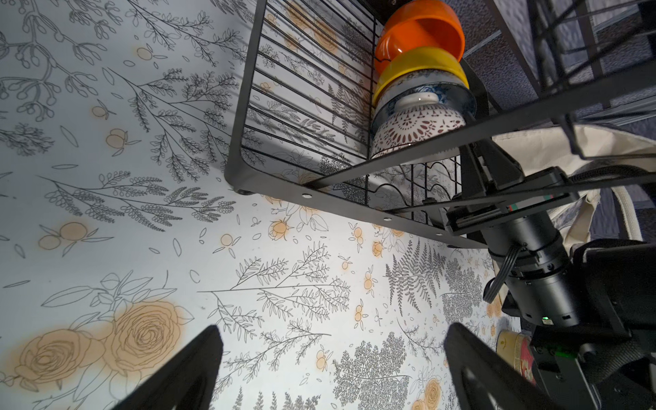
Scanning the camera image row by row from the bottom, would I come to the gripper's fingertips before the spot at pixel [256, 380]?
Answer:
No.
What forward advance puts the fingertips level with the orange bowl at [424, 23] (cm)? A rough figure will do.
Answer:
The orange bowl at [424, 23] is 28cm ahead.
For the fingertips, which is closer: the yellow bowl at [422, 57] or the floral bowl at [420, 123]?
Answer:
I'd say the floral bowl.
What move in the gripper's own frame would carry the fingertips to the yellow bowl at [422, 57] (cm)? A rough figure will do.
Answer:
Go 10cm right, 11cm up and 22cm forward.
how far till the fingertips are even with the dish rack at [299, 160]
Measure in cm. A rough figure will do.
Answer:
18cm in the pointing direction.
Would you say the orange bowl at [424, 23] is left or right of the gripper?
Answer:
From what I can see, right.
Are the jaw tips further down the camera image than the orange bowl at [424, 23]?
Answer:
Yes.
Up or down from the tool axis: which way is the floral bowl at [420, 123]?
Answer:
It's up in the gripper's frame.
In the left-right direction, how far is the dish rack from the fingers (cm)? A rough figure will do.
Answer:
Approximately 3cm left.
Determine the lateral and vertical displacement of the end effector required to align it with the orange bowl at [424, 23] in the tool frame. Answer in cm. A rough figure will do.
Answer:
The gripper should go 11cm right and 14cm up.
